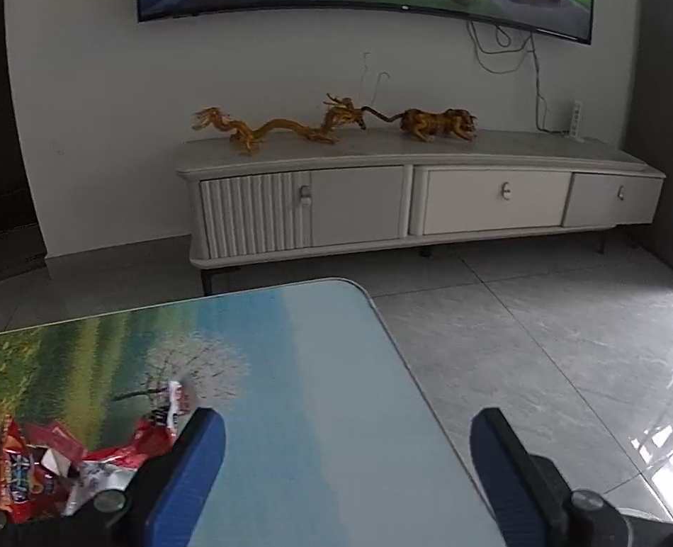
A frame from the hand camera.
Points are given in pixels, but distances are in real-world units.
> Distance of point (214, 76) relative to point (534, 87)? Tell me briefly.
Estimated: 1.17 m.
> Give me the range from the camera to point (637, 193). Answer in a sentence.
That's 1.44 m.
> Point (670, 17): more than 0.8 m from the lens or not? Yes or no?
yes
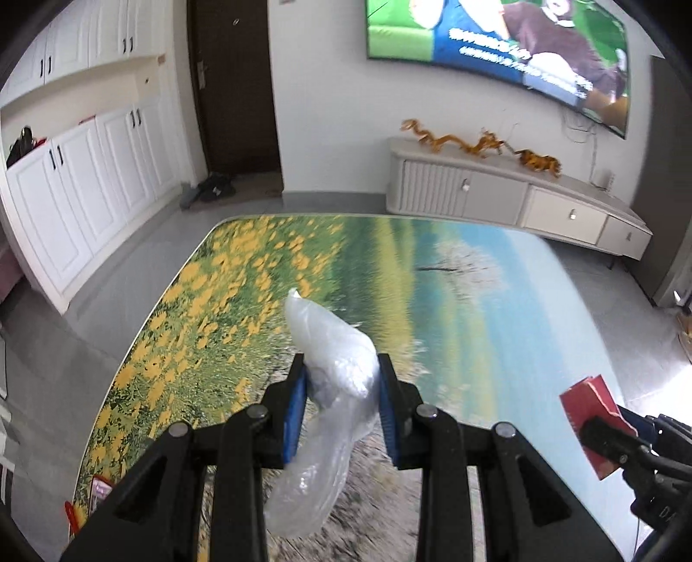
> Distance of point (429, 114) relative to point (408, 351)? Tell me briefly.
Estimated: 1.19 m.
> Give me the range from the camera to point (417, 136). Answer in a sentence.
That's 1.06 m.
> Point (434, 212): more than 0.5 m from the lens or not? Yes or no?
yes
